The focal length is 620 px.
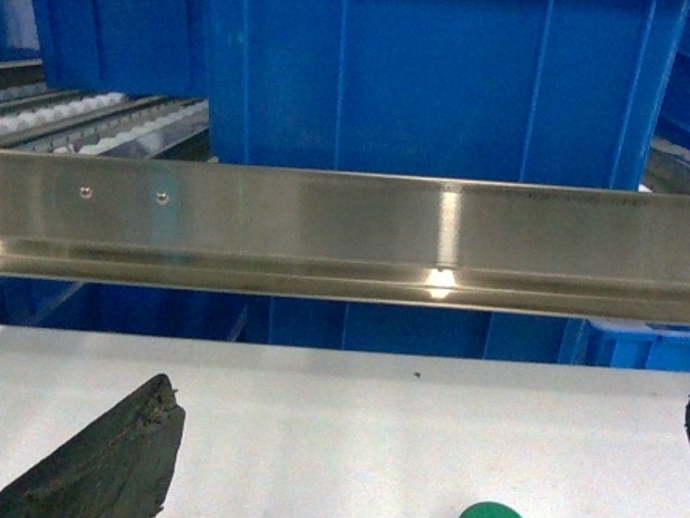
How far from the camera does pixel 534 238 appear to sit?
1.415ft

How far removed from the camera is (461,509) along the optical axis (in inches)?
15.75

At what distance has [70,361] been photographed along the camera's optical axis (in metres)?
0.519

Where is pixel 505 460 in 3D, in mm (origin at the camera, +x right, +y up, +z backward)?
(113, -142, -436)

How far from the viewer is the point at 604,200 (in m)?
0.414

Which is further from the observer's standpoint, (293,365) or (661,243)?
(293,365)

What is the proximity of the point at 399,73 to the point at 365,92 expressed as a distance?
2.6 cm

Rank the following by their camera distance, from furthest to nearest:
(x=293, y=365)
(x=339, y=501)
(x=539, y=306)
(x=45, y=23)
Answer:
(x=45, y=23), (x=293, y=365), (x=539, y=306), (x=339, y=501)

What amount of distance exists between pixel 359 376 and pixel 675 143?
1.582 feet

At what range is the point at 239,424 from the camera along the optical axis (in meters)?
0.461

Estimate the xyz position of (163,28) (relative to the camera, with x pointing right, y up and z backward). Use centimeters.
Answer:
(-25.1, 32.0, -87.9)

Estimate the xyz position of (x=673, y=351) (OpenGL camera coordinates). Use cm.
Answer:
(53.9, -15.3, -99.6)

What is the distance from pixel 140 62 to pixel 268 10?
22.16 inches

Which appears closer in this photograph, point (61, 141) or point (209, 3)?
point (209, 3)

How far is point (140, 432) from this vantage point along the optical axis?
0.288 feet

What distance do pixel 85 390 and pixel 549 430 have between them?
35.5cm

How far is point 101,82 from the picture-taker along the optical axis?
92.7cm

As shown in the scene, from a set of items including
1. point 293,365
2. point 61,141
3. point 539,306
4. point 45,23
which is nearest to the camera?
point 539,306

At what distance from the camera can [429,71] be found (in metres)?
0.416

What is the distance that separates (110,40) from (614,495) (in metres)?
0.846

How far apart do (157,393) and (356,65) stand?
0.359 m

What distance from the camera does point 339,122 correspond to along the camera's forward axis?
17.04 inches
